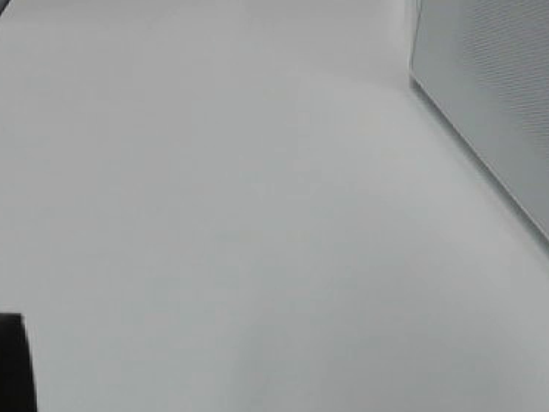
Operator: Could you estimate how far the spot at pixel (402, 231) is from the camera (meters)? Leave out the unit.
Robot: 0.445
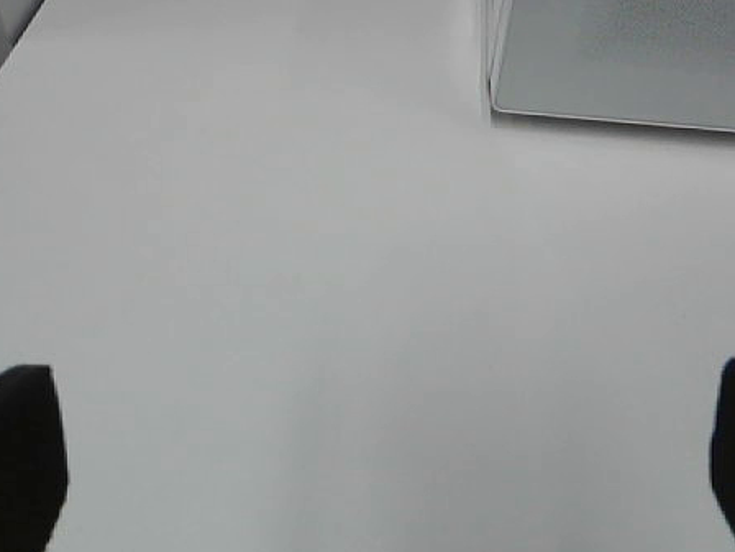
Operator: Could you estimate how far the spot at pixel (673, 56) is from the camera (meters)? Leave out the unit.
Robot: 0.462
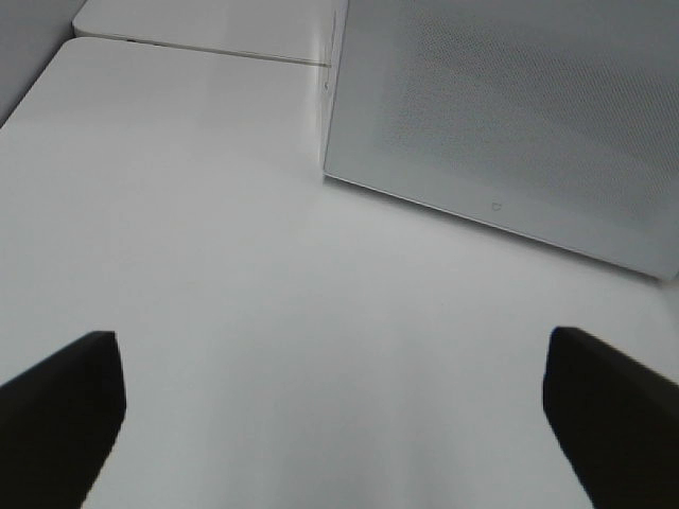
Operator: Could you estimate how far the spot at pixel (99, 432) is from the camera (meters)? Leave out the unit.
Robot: 0.108
